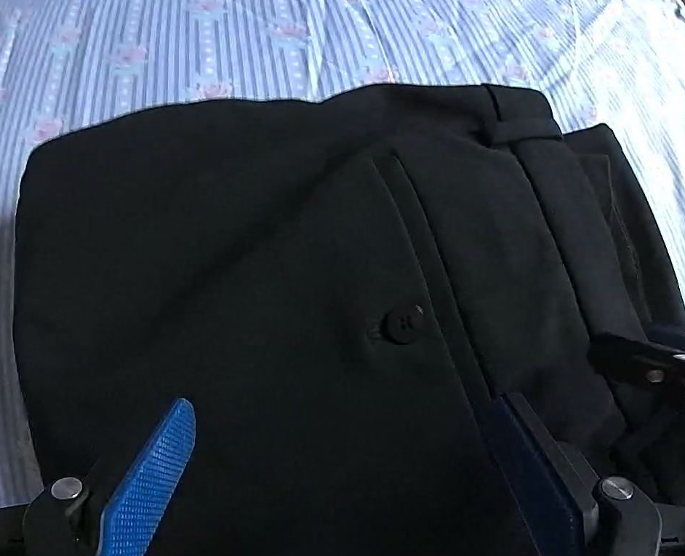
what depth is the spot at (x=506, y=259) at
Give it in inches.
The spot at (x=506, y=259) is at a depth of 6.9 inches.
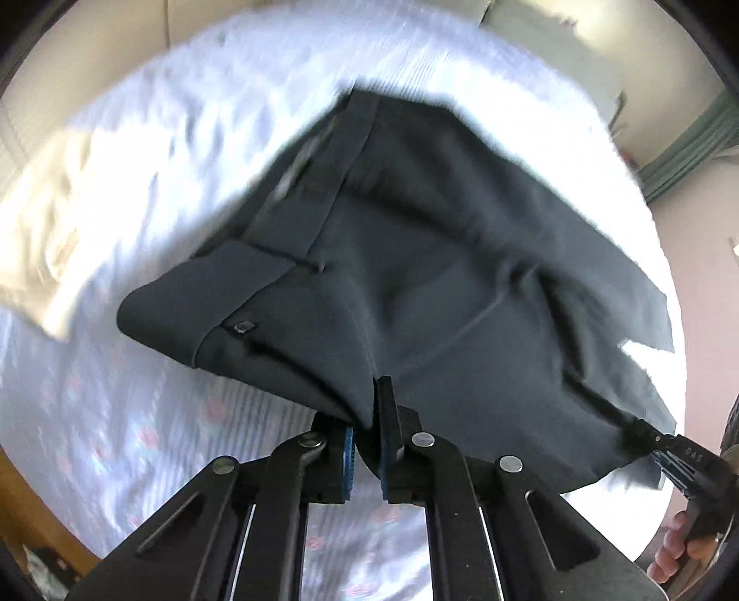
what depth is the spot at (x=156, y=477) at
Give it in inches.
The spot at (x=156, y=477) is at a depth of 5.7 inches.
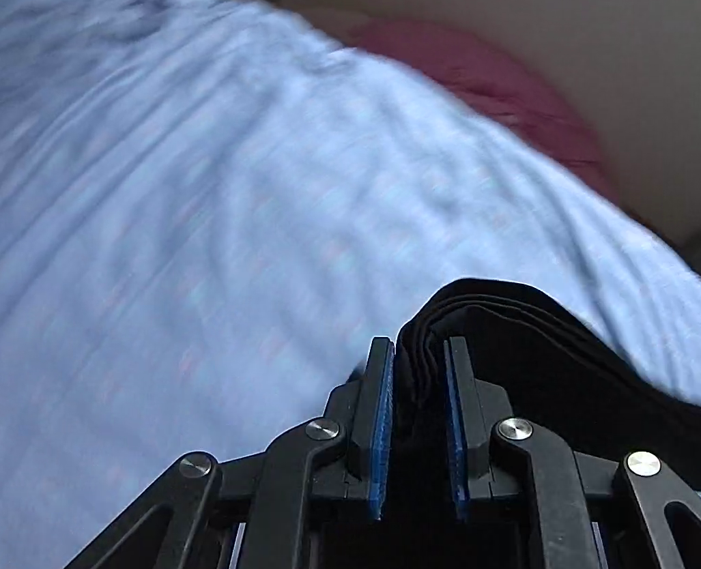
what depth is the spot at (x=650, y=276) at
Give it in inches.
The spot at (x=650, y=276) is at a depth of 15.6 inches.
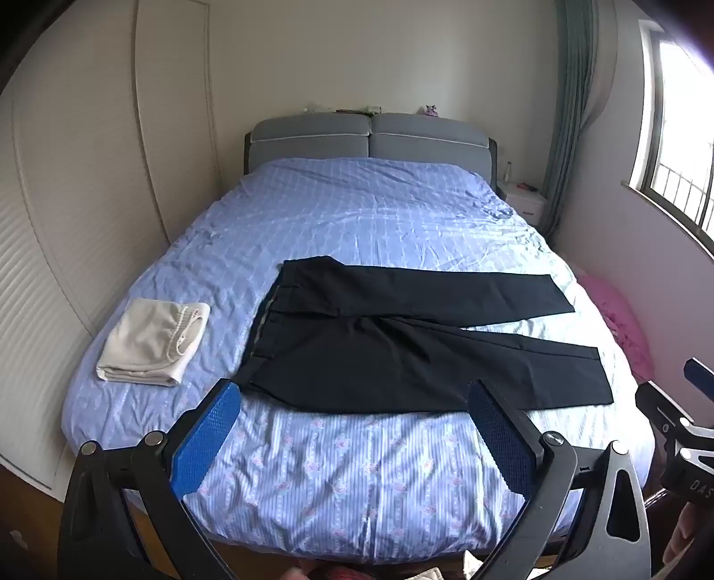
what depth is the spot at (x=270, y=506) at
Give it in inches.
The spot at (x=270, y=506) is at a depth of 13.6 inches.
